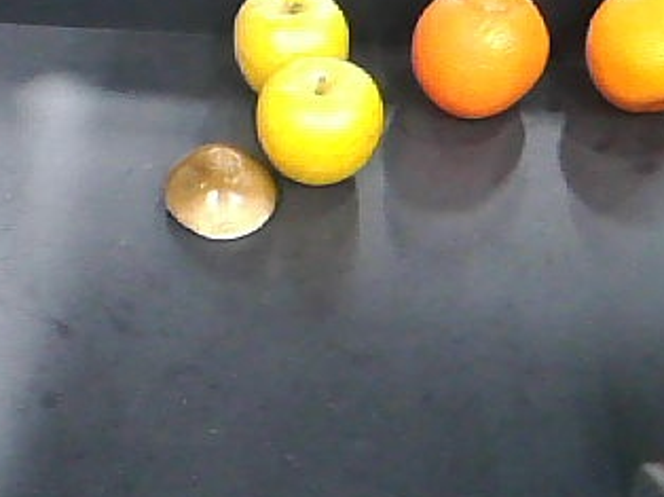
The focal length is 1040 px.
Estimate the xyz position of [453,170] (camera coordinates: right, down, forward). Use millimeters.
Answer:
(81, -52, 701)

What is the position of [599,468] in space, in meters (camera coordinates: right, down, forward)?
(0.140, 0.115, 0.549)

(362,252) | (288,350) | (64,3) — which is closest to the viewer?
(288,350)

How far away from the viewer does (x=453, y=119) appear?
740 millimetres

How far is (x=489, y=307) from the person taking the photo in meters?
0.621

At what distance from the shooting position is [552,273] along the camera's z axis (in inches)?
25.34

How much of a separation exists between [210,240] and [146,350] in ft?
0.300

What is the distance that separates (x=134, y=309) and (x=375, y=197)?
176 millimetres

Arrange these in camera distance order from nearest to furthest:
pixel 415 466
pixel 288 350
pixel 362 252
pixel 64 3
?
pixel 415 466 < pixel 288 350 < pixel 362 252 < pixel 64 3

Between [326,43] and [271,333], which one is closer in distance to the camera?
[271,333]

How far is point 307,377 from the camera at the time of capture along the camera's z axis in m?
0.576

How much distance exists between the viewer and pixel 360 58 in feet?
2.560

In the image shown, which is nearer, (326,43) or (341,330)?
(341,330)

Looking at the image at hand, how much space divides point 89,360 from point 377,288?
0.173 meters

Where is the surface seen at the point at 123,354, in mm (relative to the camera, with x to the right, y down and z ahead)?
(-115, 59, 577)

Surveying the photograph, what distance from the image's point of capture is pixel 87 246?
2.072 ft

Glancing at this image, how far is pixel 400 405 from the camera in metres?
0.568

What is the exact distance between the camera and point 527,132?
0.735 m

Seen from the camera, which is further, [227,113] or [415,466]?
[227,113]

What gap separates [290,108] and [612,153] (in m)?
0.232

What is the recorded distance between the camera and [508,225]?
2.196 feet

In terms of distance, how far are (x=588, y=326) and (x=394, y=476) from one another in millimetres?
160

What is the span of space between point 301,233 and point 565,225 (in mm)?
169
